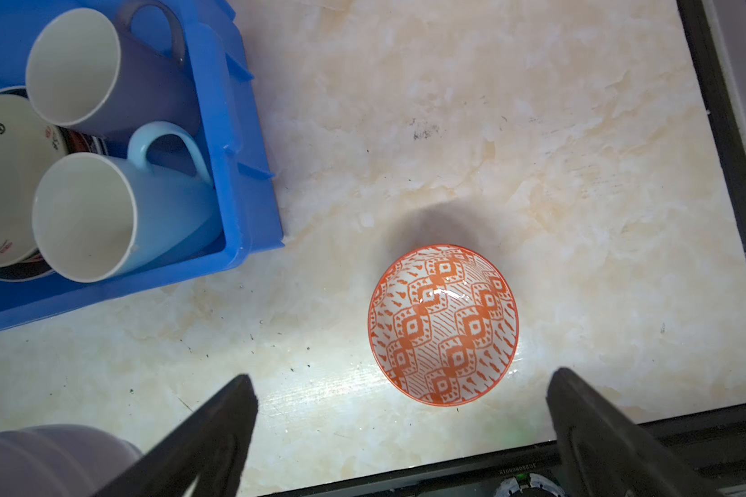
Q: If I poke the light-blue mug on its left side, will it slide toward the centre of the photo?
A: Yes.
Q: For the shortest reach from an image edge to the light-blue mug, should the arm enter from the right or left edge?
A: Left.
